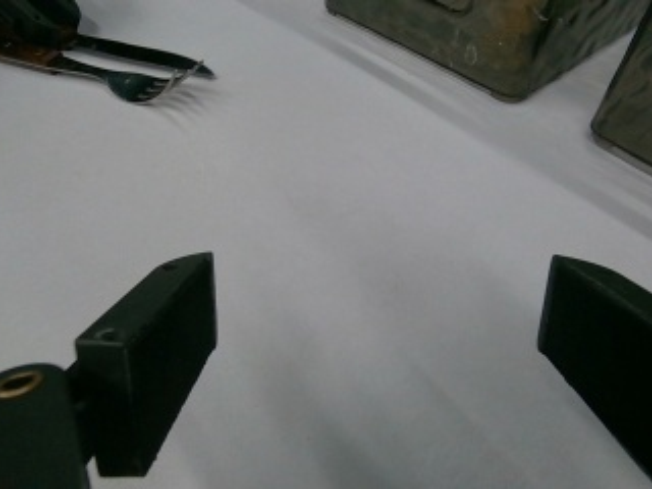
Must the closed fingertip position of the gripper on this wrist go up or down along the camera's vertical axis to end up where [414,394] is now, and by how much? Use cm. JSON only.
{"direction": "down", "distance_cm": 3.7}

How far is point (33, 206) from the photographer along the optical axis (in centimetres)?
19.2

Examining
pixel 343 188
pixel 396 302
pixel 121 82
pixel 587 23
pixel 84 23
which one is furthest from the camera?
pixel 84 23

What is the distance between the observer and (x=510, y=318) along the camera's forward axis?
0.140 metres

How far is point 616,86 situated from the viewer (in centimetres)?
17.1

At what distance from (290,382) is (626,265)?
119 mm

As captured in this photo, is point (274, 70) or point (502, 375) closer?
point (502, 375)

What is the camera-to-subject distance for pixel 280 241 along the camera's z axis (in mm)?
169

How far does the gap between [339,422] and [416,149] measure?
121 mm

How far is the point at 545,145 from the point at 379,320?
4.41 inches

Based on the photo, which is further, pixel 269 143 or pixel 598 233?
pixel 269 143

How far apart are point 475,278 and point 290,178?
8.6 cm

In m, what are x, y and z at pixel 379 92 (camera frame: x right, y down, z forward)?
(0.027, -0.077, 0.223)

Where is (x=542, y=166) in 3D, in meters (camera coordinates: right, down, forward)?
(0.090, -0.032, 0.181)

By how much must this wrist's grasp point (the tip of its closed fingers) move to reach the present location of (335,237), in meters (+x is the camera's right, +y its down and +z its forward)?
(-0.007, -0.009, 0.055)

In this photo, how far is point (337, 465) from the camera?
0.388 ft

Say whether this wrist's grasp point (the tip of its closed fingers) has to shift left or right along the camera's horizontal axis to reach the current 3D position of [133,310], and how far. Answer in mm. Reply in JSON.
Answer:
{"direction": "left", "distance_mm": 41}

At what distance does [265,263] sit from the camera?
0.533ft

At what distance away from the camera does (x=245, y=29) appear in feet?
0.909

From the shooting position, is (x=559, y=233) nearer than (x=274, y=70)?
Yes

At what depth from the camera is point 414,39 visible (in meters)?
0.234

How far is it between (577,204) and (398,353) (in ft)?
0.307

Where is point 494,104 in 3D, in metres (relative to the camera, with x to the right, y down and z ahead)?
(0.080, -0.067, 0.209)

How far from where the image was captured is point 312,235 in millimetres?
169

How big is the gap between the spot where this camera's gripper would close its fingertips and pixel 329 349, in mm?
39

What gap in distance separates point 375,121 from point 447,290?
0.316ft

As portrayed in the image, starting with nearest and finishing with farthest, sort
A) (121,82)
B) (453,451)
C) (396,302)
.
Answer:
(453,451), (396,302), (121,82)
